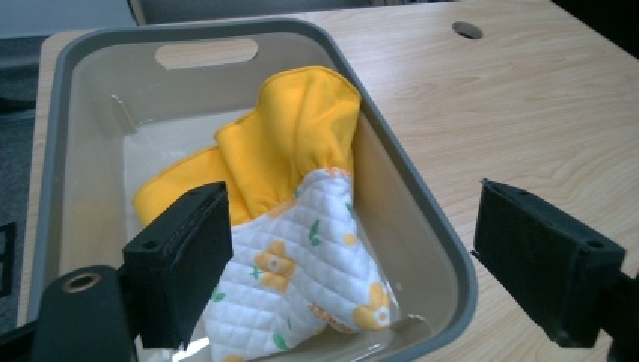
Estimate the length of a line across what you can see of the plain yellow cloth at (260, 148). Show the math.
Actual span: about 17.3 cm
Edge pixels: (134, 206), (359, 103)
Apparent span = sqrt((359 - 134)^2 + (206 - 103)^2) = 247 px
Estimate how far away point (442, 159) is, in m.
0.329
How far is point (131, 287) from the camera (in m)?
0.064
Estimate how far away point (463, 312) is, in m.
0.151
